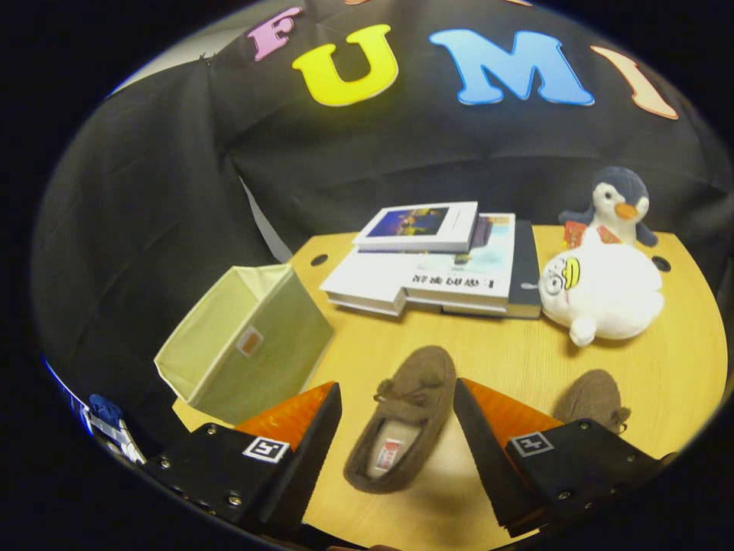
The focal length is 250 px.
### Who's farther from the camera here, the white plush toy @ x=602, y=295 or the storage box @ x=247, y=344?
I think the storage box.

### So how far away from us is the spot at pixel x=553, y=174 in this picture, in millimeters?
It's about 434 mm away.

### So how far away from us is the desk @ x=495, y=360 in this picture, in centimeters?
I'd estimate 29.5 cm.

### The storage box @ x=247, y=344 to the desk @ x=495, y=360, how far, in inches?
It's about 13.3 in.

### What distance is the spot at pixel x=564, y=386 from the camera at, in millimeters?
The camera is 212 mm from the spot at pixel x=564, y=386.

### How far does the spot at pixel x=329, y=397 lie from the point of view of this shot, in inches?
It's 4.6 in away.

